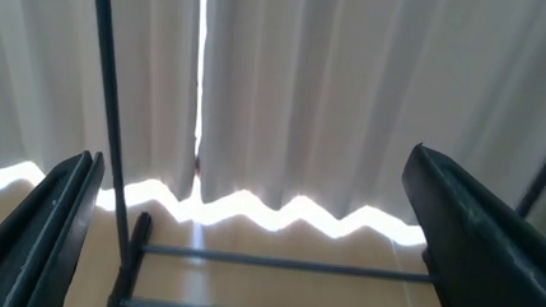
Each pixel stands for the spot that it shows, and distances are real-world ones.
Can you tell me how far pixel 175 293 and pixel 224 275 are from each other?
0.397 ft

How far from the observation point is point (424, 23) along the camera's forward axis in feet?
2.808

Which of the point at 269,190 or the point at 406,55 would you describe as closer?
the point at 406,55

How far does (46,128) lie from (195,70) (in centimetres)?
45.0

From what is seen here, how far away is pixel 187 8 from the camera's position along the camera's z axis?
84.8cm

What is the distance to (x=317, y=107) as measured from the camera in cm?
97.2

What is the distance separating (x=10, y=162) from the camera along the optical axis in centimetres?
111.2

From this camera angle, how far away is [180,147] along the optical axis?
3.397 ft

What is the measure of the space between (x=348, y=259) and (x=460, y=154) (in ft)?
1.140

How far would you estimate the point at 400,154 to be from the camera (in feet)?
3.376

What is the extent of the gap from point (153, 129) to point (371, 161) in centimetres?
54.2

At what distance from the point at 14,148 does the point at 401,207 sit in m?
1.057

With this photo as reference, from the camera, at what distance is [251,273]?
3.140ft

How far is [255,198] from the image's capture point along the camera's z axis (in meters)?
1.119

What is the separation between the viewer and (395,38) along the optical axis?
85.0 centimetres

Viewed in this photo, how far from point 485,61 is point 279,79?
0.403 metres

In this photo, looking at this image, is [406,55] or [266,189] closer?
[406,55]

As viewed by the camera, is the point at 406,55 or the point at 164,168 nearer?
the point at 406,55

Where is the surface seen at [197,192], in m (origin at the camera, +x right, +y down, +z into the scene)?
(-0.206, 0.104, 1.110)

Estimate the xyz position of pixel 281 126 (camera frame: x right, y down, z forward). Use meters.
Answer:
(0.015, -0.063, 0.982)

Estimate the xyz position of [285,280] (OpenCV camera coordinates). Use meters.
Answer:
(0.026, 0.289, 0.950)
